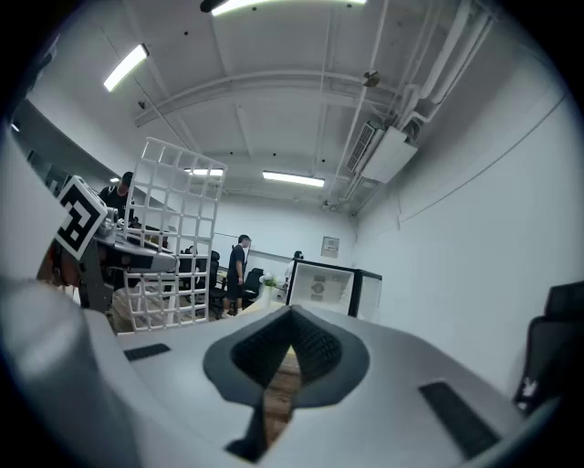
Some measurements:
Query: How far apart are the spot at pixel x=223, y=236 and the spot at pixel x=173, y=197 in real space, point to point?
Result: 2.12 meters
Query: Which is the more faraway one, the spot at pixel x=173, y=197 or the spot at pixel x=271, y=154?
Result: The spot at pixel x=173, y=197
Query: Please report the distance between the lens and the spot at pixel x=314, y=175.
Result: 2.91 meters
